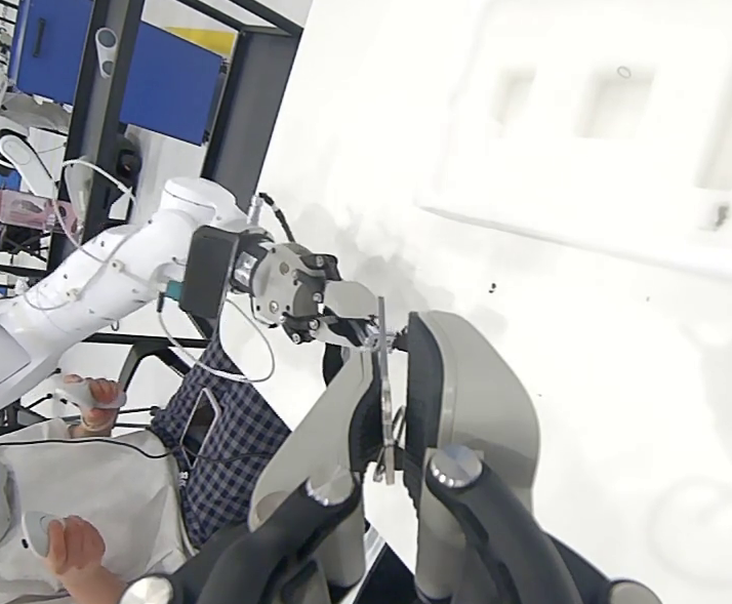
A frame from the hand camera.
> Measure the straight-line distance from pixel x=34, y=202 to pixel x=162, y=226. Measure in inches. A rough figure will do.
31 in
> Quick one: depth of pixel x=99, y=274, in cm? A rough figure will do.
53 cm
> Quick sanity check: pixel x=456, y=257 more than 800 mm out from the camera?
nope
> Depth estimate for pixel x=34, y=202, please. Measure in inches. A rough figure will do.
44 in
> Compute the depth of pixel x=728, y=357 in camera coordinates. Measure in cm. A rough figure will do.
29 cm
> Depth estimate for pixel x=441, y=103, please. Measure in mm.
467 mm
